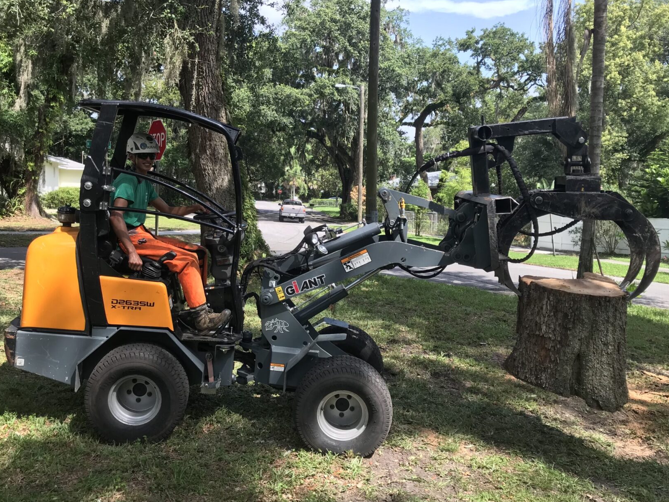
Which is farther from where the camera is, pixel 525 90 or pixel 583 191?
pixel 525 90

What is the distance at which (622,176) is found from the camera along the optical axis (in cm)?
2951

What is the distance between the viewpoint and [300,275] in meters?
4.08

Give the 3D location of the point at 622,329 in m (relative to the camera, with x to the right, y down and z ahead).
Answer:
(2.37, 0.65, 4.44)

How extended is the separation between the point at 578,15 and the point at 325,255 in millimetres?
32242

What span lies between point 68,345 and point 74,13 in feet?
32.1

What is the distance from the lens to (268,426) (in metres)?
4.28

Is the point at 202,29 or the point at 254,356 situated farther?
the point at 202,29

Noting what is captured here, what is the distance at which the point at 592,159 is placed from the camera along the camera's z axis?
25.1 ft

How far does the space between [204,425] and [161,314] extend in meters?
1.04

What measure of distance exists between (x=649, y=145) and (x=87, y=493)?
32.5 m

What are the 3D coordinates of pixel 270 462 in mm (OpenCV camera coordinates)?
(-455, 1483, 3746)

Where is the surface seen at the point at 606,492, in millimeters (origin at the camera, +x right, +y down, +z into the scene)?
(1798, 1594, 3600)

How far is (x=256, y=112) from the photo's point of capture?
3049 centimetres

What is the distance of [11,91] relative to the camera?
19.6 m

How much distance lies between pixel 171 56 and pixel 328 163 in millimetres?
36168

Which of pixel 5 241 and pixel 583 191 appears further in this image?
pixel 5 241

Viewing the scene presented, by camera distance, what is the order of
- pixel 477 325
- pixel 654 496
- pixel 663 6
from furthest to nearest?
pixel 663 6 → pixel 477 325 → pixel 654 496

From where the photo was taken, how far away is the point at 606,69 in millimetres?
27705

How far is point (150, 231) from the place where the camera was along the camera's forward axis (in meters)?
4.47

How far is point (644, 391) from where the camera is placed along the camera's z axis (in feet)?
18.1

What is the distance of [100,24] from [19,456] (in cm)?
960

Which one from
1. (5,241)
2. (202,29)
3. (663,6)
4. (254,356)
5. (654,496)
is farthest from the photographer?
(663,6)
